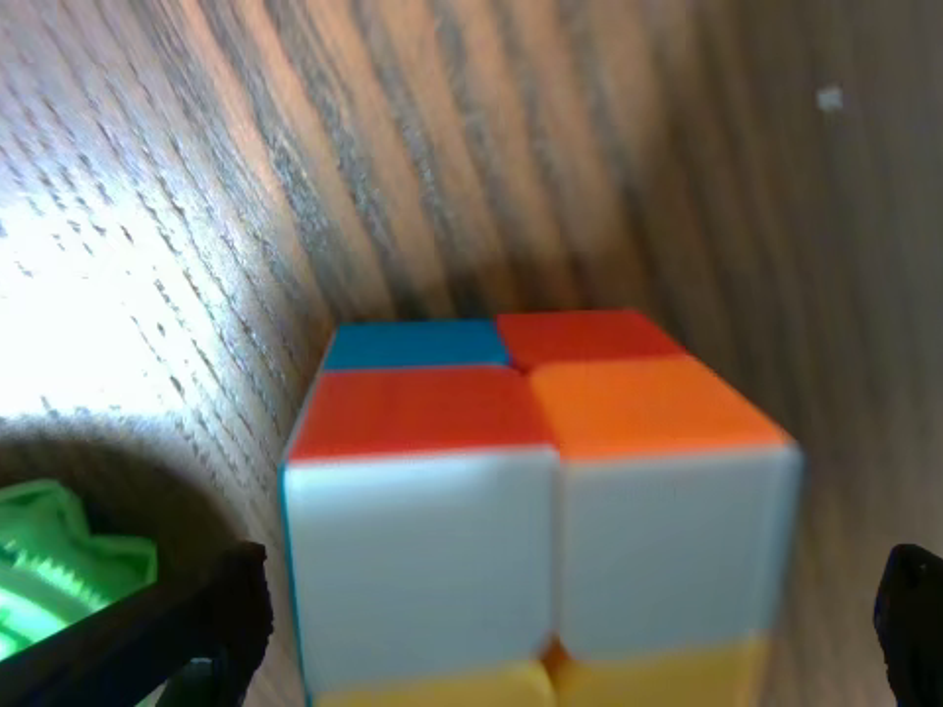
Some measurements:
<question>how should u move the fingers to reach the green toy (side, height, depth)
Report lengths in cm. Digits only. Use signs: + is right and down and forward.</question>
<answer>[-6.8, -1.1, -1.0]</answer>
